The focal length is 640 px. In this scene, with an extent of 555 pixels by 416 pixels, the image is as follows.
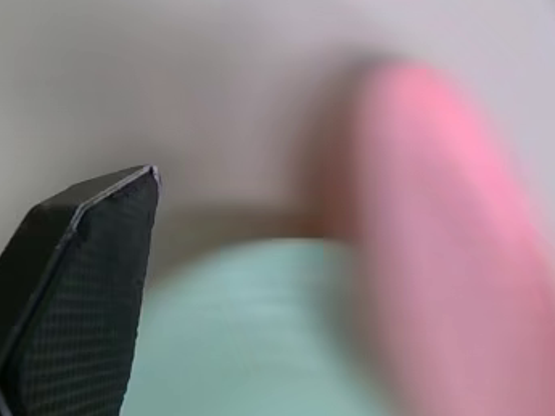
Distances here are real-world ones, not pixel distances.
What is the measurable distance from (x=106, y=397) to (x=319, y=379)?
132mm

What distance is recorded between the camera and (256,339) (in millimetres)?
189

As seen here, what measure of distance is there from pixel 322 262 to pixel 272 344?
0.029 m

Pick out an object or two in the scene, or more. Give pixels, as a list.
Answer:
- green plate (243, 402)

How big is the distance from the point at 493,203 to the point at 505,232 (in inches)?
0.65

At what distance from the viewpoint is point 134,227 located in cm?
9.3

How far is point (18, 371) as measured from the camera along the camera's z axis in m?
0.061

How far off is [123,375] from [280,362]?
0.366 feet

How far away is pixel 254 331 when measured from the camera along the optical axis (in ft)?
0.618

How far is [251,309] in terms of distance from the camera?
0.186 meters

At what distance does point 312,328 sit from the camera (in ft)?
0.669

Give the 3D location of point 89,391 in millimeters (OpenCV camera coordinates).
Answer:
(-21, 21, 76)

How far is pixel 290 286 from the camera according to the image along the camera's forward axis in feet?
0.641

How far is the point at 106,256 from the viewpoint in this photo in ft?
0.265

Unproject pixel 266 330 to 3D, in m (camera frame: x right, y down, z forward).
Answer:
(-0.003, 0.035, 0.191)
